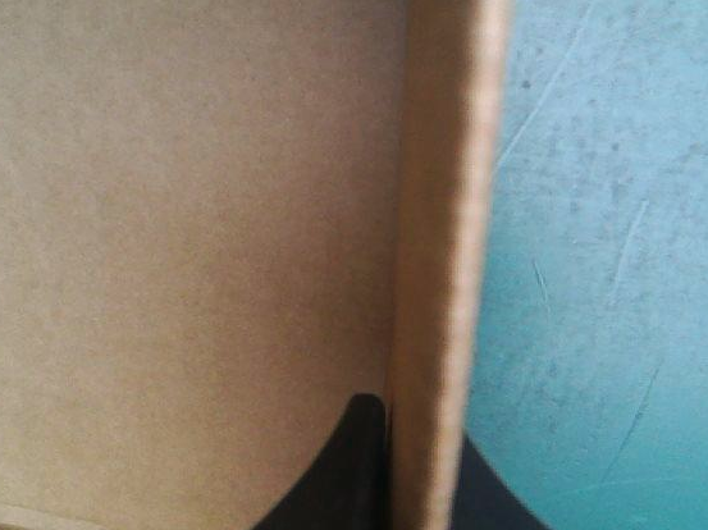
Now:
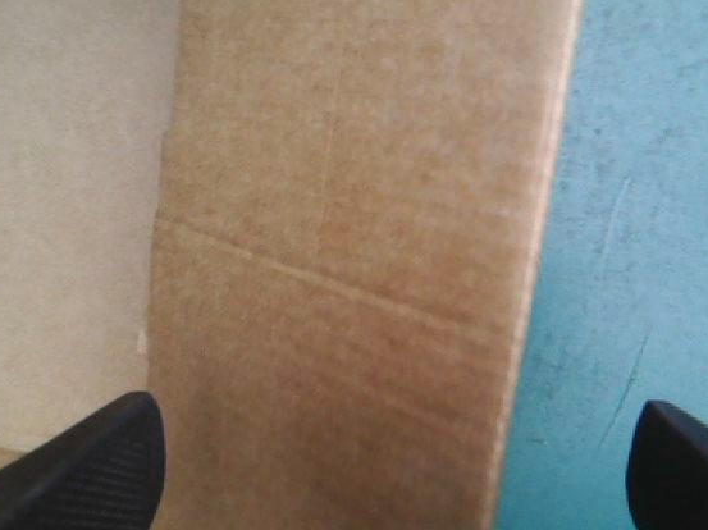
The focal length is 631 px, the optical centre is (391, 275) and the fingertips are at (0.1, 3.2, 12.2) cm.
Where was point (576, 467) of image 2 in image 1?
[579, 501]
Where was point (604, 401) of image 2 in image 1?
[610, 435]
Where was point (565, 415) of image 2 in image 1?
[566, 450]
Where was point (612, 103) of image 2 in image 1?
[633, 114]
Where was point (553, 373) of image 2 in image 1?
[556, 407]
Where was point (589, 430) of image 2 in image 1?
[592, 465]
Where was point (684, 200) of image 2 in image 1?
[706, 224]
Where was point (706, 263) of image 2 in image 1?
out of view
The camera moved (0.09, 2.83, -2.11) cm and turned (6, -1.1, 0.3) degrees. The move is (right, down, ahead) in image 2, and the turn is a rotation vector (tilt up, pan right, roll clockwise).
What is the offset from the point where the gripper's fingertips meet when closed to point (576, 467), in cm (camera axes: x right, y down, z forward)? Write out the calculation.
Same point in image 1: (579, 501)
Lens distortion: small
Corrected for the turn = (579, 501) rotated by (-6, 1.1, -0.3) degrees = (602, 579)
Shift in y = 579 − 467 = 112 px
Pixels from centre = 579 − 275 = 304 px
Depth = (focal length × move down − pixels from centre × move ahead) / shift = (631 × 2.83 − 304 × (-2.11)) / 112 = (1785.73 − (-641.44)) / 112 = 2427.17 / 112 = 21.7 cm
Right of the camera = (x − centre x) × depth / focal length = (576 − 391) × 21.7 / 631 = 6.4 cm
Down from the camera = (y − centre y) × depth / focal length = (467 − 275) × 21.7 / 631 = 6.6 cm
Offset = (right, down, depth) − fingertips = (6.4, 6.6, 21.7) − (0.1, 3.2, 12.2) = (6.3, 3.4, 9.5) cm
If I closed now, would that point be between the fingertips? no
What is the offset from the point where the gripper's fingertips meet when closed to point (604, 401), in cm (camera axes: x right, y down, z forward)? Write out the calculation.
Same point in image 1: (610, 435)
Lens distortion: small
Corrected for the turn = (610, 435) rotated by (-6, 1.1, -0.3) degrees = (632, 508)
Shift in y = 508 − 401 = 107 px
Pixels from centre = 508 − 275 = 233 px
Depth = (focal length × move down − pixels from centre × move ahead) / shift = (631 × 2.83 − 233 × (-2.11)) / 107 = (1785.73 − (-491.63)) / 107 = 2277.36 / 107 = 21.3 cm
Right of the camera = (x − centre x) × depth / focal length = (604 − 391) × 21.3 / 631 = 7.2 cm
Down from the camera = (y − centre y) × depth / focal length = (401 − 275) × 21.3 / 631 = 4.3 cm
Offset = (right, down, depth) − fingertips = (7.2, 4.3, 21.3) − (0.1, 3.2, 12.2) = (7.1, 1.1, 9.1) cm
If I closed now, would that point be between the fingertips? no
